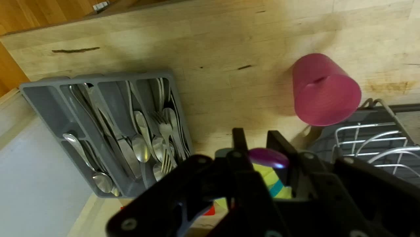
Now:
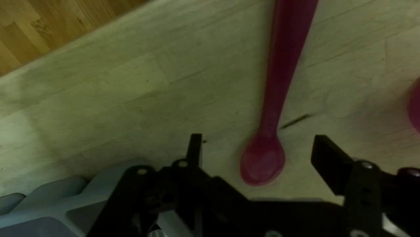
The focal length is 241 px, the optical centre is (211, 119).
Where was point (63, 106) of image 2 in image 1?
[142, 34]
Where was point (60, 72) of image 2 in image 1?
[147, 18]
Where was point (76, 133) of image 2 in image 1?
[143, 48]
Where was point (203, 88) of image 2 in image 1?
[206, 41]
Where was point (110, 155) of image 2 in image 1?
[155, 64]
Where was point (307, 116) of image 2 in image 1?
[250, 65]
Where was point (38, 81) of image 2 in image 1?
[135, 19]
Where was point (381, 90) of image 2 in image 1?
[283, 61]
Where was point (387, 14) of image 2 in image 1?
[286, 28]
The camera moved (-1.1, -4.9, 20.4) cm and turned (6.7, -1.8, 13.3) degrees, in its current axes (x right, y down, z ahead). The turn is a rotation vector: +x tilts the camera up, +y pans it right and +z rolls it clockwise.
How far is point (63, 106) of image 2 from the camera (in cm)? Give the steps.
In image 1: (142, 34)
Lens distortion: small
With the camera's turn undone = (142, 34) rotated by (-6.7, 1.8, -13.3) degrees = (138, 81)
Parallax in x = 138 - 63 = 75 px
Pixels from centre = 138 - 211 = -73 px
Depth = (focal length * move right - pixels from centre * move ahead) / parallax = (241 * (-1.1) - (-73) * 20.4) / 75 = (-265.1 - (-1489.2)) / 75 = 1224.1 / 75 = 16.3 cm
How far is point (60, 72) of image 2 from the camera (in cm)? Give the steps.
In image 1: (147, 18)
Lens distortion: small
With the camera's turn undone = (147, 18) rotated by (-6.7, 1.8, -13.3) degrees = (140, 66)
Parallax in x = 140 - 60 = 80 px
Pixels from centre = 140 - 211 = -71 px
Depth = (focal length * move right - pixels from centre * move ahead) / parallax = (241 * (-1.1) - (-71) * 20.4) / 80 = (-265.1 - (-1448.4)) / 80 = 1183.3 / 80 = 14.8 cm
